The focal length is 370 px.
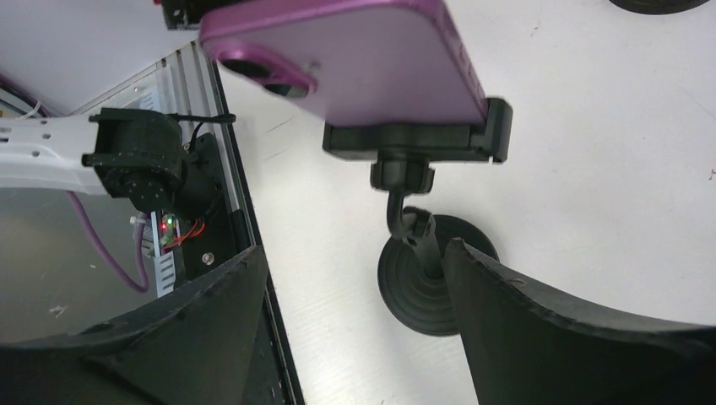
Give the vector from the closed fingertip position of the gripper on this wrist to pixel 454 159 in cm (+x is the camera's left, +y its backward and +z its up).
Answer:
(-4.3, -0.9, 3.8)

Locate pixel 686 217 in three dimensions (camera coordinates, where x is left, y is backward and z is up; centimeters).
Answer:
(-27.5, -30.2, -1.0)

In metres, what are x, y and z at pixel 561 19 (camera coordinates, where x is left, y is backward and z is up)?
(-0.230, -0.408, 0.210)

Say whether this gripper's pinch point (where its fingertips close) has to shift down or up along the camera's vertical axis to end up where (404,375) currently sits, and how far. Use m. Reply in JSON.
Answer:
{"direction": "down", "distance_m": 0.131}

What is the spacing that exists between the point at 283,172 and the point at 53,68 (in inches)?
16.78

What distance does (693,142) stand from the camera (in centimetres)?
32.2

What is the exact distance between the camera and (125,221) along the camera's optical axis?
0.489m

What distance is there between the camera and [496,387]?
0.108 m

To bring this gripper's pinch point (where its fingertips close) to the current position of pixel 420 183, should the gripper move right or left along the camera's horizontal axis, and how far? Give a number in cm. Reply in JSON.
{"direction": "right", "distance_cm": 2.9}

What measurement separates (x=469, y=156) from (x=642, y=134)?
0.959 feet

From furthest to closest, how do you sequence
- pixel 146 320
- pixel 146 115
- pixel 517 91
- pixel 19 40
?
pixel 19 40 → pixel 517 91 → pixel 146 115 → pixel 146 320

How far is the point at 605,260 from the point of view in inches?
12.10

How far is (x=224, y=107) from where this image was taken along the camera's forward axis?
0.508m

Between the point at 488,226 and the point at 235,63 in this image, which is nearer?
the point at 235,63

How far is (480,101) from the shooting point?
129 mm

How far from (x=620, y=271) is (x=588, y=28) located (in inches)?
10.56

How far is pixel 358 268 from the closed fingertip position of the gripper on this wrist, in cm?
22.3

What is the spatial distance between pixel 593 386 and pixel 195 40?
2.206ft

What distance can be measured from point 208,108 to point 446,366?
0.447 meters

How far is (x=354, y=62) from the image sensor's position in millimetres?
110

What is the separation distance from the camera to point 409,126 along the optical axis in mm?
153

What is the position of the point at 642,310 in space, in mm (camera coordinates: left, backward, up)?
(-225, -287, -83)

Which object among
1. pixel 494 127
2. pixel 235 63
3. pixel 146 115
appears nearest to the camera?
pixel 235 63

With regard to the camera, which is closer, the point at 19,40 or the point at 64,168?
the point at 64,168

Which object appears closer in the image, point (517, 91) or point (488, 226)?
point (488, 226)

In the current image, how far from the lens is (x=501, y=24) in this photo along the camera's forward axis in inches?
16.92

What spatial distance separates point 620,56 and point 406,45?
392mm
